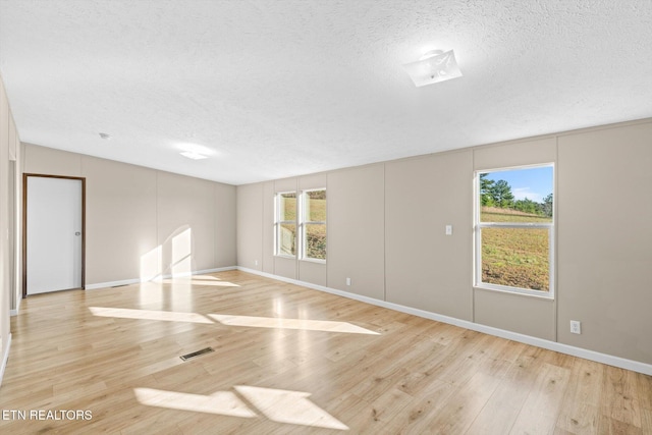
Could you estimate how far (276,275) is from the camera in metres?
6.76

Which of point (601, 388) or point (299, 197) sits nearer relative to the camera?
point (601, 388)

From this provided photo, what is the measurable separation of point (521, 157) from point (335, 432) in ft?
11.0

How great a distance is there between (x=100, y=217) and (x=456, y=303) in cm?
660

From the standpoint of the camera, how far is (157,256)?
6.59 meters

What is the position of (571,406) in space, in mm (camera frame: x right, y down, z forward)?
(1825, 1412, 2178)

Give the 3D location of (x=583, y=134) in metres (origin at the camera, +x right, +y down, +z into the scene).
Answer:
(2.61, -0.84, 2.97)

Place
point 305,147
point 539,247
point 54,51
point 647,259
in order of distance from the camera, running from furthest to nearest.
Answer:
point 305,147, point 539,247, point 647,259, point 54,51

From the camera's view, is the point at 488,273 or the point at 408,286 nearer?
the point at 488,273

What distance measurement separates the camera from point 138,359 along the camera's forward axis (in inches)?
114

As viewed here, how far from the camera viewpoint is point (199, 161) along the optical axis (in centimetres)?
563

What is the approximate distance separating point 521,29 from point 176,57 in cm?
233

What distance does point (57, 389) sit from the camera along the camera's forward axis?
238 centimetres

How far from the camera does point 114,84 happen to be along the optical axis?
109 inches

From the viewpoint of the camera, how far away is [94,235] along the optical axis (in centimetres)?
573

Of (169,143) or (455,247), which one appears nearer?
(455,247)

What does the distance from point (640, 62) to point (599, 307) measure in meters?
2.21

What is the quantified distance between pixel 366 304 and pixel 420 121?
3034 millimetres

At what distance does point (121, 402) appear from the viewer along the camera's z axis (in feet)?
7.23

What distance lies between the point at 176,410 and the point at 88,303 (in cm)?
386

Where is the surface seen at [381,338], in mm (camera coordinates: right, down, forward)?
(650, 1420, 3424)

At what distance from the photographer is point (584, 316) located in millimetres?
2939

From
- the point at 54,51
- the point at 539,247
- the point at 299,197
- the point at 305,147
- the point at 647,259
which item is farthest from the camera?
the point at 299,197
